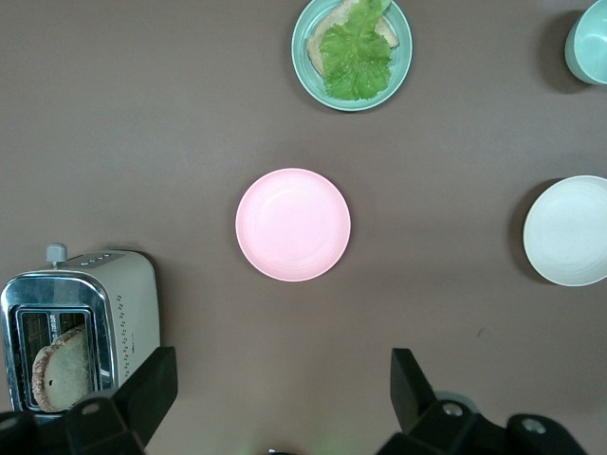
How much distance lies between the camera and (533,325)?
68.2 cm

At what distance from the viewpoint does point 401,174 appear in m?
0.65

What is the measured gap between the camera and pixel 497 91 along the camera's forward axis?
24.63 inches

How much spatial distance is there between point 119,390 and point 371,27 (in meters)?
0.62

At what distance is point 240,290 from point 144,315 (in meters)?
0.17

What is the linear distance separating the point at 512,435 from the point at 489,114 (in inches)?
25.57

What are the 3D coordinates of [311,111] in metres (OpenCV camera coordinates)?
(0.009, -0.207, 0.631)

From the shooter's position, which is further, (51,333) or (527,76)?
(527,76)

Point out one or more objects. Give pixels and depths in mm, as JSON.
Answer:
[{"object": "pink plate", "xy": [293, 225], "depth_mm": 656}]

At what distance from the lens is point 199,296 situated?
0.68 m

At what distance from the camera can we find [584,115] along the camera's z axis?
0.63 m

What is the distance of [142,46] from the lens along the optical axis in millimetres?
615

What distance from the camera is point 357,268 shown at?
26.30 inches

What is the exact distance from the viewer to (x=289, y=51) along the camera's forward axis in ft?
2.02

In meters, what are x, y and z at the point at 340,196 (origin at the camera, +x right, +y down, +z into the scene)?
(0.059, -0.059, 0.627)

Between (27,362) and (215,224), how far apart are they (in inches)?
13.16

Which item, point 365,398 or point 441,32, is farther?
point 365,398
